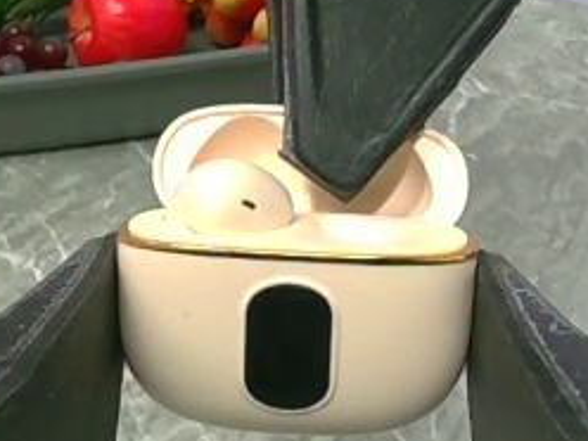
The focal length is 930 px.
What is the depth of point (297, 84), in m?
0.149
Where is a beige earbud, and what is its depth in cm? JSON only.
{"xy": [231, 195], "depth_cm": 13.4}
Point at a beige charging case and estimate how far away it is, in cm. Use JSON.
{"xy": [326, 326], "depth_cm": 13.0}
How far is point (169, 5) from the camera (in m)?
0.622
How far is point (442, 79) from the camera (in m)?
0.154
